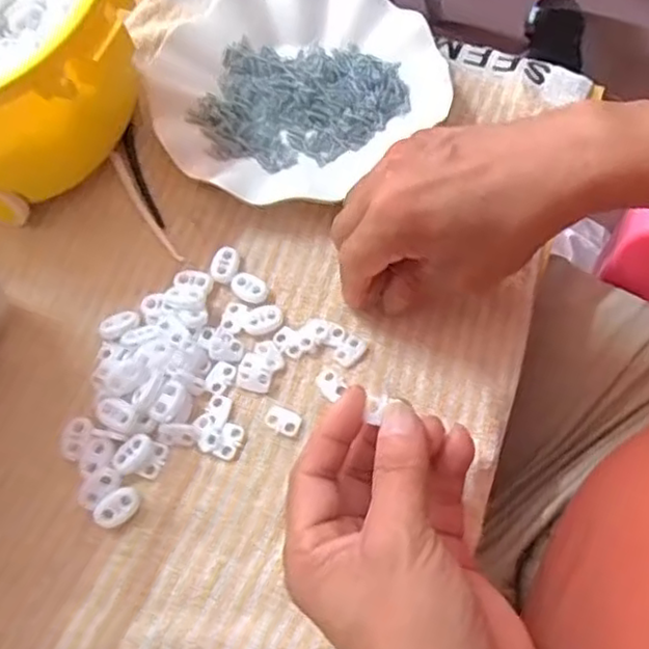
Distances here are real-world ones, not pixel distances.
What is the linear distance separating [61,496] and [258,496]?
100mm

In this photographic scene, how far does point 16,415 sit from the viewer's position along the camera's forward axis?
381 millimetres

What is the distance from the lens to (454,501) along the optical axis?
0.30 meters

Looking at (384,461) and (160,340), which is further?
(160,340)

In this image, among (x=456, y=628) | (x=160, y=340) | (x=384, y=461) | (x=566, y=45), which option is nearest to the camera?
(x=456, y=628)

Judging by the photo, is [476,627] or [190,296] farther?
[190,296]

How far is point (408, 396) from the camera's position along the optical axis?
0.36 metres

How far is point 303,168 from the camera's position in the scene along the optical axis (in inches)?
16.77

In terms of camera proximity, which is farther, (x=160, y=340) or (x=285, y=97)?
(x=285, y=97)

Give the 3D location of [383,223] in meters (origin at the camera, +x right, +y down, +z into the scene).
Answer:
(0.027, -0.046, 0.312)

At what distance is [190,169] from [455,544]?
0.852 feet

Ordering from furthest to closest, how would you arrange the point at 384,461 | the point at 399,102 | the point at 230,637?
the point at 399,102, the point at 230,637, the point at 384,461

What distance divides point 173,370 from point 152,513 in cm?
7.3

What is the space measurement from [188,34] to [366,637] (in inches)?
15.30

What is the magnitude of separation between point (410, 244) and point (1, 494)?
0.793 feet

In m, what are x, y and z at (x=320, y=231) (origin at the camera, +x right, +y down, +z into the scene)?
(-0.002, -0.055, 0.407)

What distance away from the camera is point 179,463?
356 mm

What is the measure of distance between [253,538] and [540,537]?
155mm

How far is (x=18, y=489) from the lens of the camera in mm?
361

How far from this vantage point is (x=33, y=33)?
38.6 centimetres

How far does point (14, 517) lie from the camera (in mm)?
354

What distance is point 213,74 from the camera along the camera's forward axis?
0.46 metres

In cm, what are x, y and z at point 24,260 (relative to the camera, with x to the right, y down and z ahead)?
(-17.8, -3.8, 41.9)
